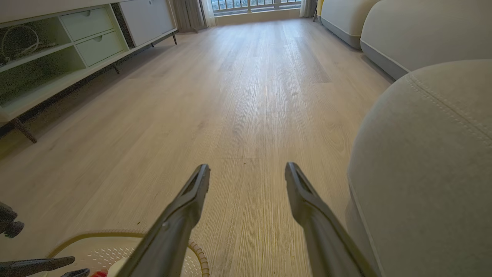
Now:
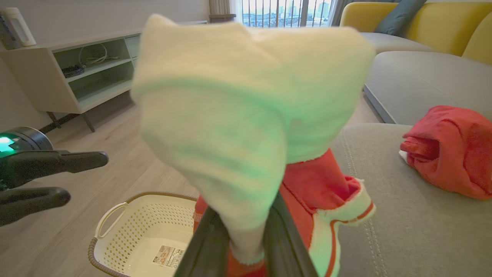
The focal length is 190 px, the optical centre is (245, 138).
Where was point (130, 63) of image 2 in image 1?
[72, 48]
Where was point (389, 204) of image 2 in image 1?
out of view
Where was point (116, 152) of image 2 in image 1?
[61, 166]
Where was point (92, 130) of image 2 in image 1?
[33, 140]
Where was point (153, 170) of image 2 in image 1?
[111, 184]
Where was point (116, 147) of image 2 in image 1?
[63, 158]
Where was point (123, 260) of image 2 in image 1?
out of view
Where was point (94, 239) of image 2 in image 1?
out of view
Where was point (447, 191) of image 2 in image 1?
out of view
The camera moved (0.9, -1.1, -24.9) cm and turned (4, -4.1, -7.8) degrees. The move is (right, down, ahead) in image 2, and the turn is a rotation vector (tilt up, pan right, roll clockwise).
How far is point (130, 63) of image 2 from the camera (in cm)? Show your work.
In image 1: (72, 48)
Lens distortion: too large to triangulate
Depth by eye ≈ 145.4 cm
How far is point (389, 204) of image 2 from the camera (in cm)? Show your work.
In image 1: out of view, so can't triangulate
Depth by eye ≈ 27.5 cm
